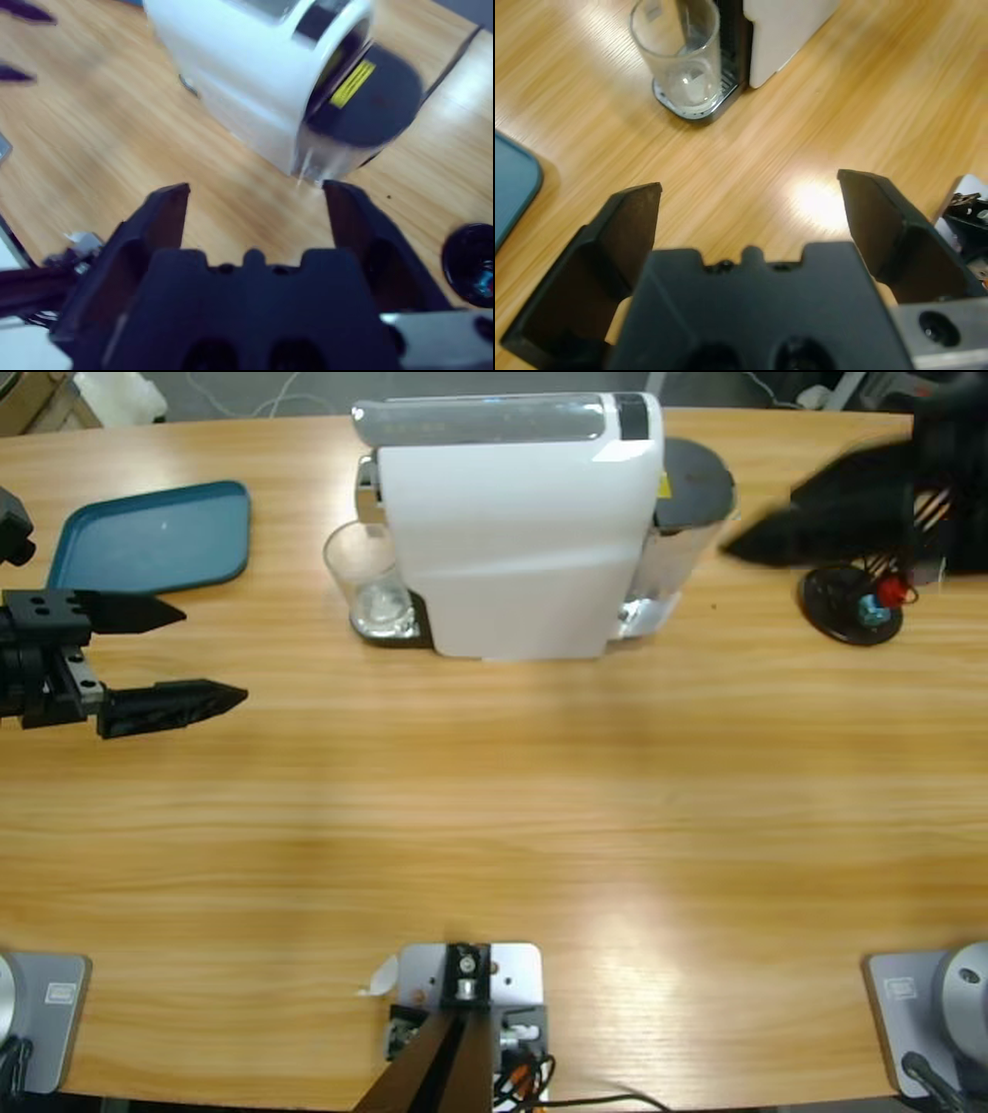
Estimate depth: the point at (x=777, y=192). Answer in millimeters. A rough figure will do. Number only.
275
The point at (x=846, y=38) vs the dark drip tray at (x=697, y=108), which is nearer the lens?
dark drip tray at (x=697, y=108)
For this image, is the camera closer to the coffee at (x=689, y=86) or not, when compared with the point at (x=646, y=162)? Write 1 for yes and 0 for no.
1
